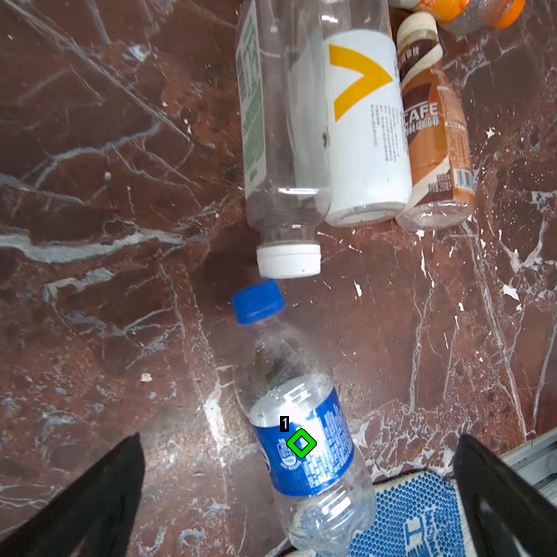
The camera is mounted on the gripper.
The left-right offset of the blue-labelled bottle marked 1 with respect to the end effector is 0.4 cm right.
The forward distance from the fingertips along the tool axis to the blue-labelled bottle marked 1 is 5.5 cm.
